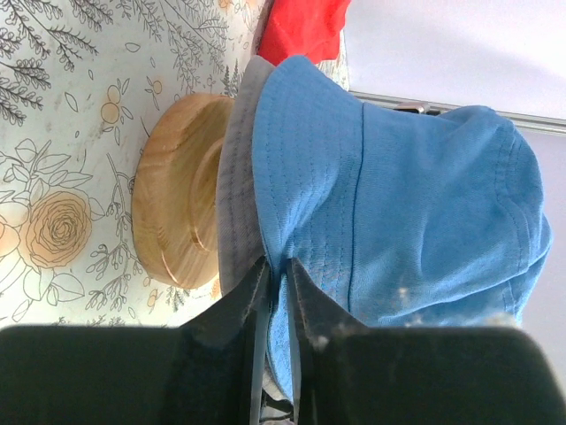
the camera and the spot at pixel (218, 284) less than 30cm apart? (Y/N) N
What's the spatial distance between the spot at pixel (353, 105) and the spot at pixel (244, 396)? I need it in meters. 0.148m
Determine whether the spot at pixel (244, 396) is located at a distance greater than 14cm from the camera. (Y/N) N
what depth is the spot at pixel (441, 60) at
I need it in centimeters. 77.2cm
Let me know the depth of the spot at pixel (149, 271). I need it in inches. 9.4in
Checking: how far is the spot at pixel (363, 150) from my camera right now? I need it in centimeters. 16.5cm
